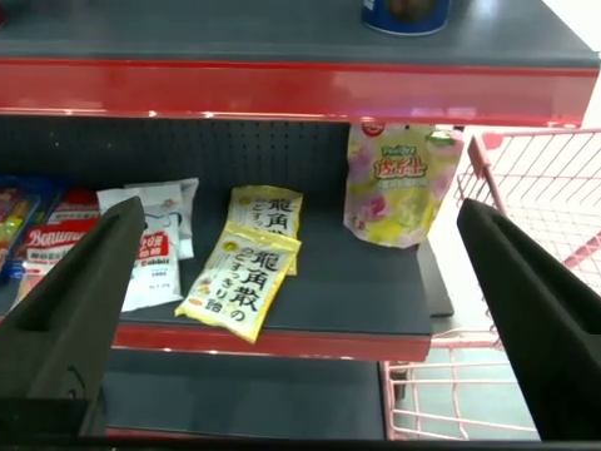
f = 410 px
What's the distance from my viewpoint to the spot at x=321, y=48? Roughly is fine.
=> 30 centimeters
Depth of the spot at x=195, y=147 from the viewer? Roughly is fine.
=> 73 centimeters
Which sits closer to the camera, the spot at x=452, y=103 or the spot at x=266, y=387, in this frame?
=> The spot at x=452, y=103
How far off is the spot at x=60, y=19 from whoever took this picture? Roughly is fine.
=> 33 centimeters
